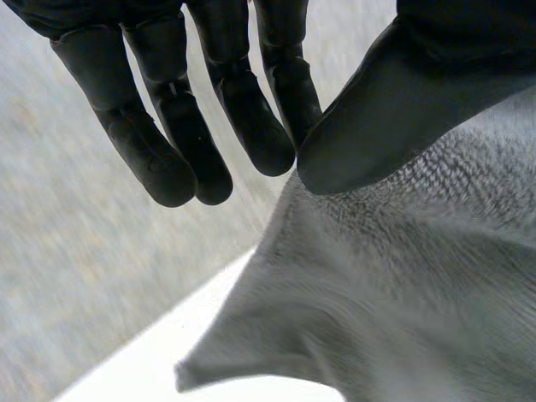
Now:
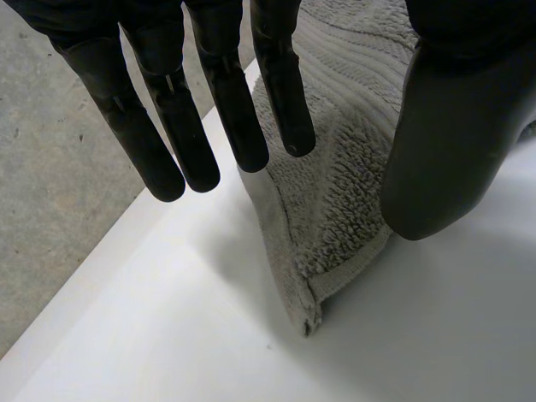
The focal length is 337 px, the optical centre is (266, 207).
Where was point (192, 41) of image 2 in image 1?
[247, 207]
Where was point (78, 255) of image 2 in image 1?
[126, 338]
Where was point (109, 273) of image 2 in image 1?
[155, 367]
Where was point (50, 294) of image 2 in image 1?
[97, 364]
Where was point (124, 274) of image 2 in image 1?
[168, 374]
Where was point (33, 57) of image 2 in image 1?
[147, 204]
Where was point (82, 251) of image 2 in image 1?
[129, 336]
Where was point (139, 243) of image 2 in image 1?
[181, 352]
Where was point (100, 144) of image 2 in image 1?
[167, 264]
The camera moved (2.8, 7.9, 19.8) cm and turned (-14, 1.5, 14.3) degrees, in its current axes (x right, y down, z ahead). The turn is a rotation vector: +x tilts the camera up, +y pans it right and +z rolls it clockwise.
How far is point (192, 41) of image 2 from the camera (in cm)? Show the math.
Match in image 1: (247, 207)
Lens distortion: small
Without the rotation = (247, 207) rotated by (14, -1.5, -14.3) degrees = (228, 130)
Shift in y = 130 − 41 = 89 px
Pixels from centre = 130 − 207 = -77 px
Depth = (focal length × move down − pixels from centre × move ahead) ÷ shift = (337 × 7.9 − (-77) × 19.8) ÷ 89 = (2662.3 − (-1524.6)) ÷ 89 = 4186.9 ÷ 89 = 47.0 cm
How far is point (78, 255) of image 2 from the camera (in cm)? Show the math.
Match in image 1: (126, 338)
Lens distortion: small
Without the rotation = (126, 338) rotated by (14, -1.5, -14.3) degrees = (151, 280)
Shift in x = 151 − 78 = 73 px
Pixels from centre = 151 − 266 = -115 px
Depth = (focal length × move right − pixels from centre × move ahead) ÷ shift = (337 × 2.8 − (-115) × 19.8) ÷ 73 = (943.6 − (-2277)) ÷ 73 = 3220.6 ÷ 73 = 44.1 cm
